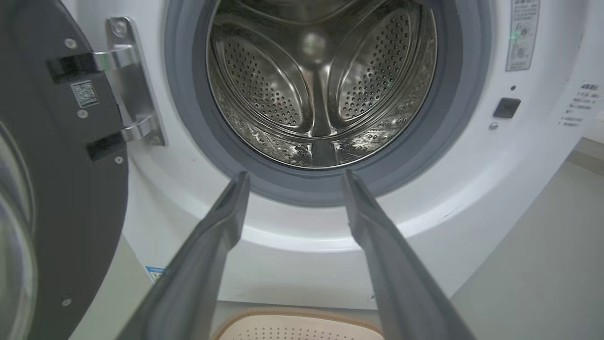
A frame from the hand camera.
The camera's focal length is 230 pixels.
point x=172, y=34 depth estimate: 23 cm
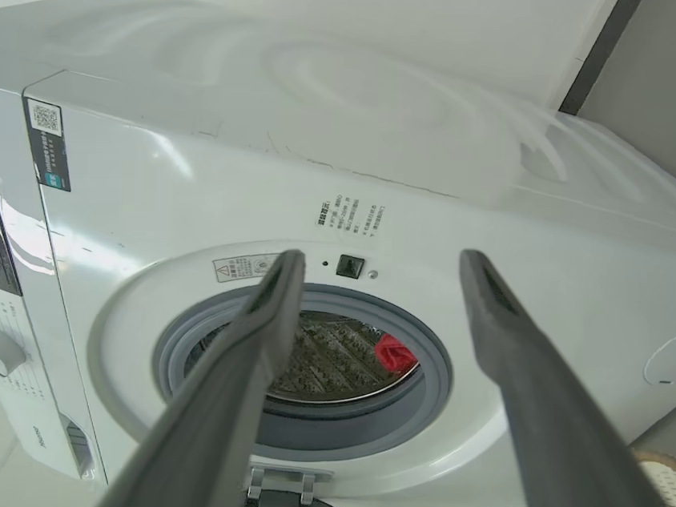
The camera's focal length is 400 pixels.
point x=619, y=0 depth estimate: 67 cm
